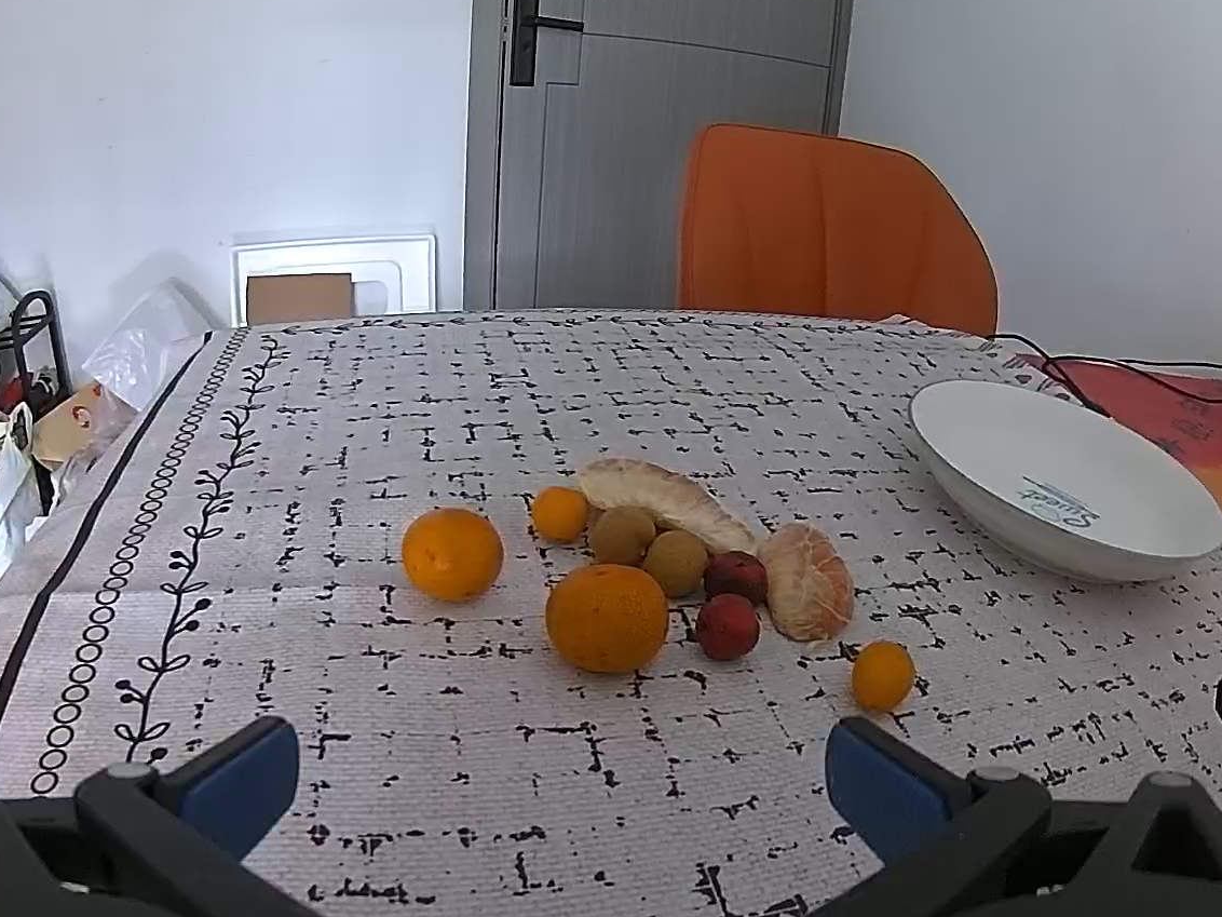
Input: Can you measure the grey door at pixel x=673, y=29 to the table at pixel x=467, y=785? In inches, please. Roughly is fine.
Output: About 70 inches
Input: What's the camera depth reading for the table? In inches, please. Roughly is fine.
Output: About 9 inches
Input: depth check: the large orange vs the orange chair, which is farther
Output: The orange chair
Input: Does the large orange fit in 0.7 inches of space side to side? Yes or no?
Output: No
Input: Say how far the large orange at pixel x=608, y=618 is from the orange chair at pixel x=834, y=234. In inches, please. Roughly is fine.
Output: About 33 inches
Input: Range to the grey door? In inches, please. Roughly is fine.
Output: About 60 inches
